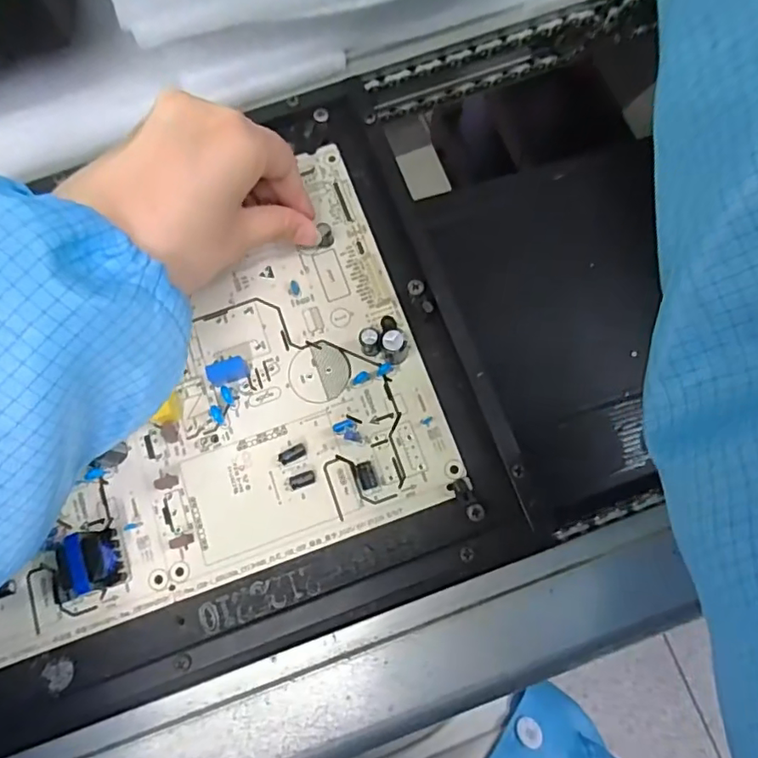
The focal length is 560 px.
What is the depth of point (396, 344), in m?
0.259
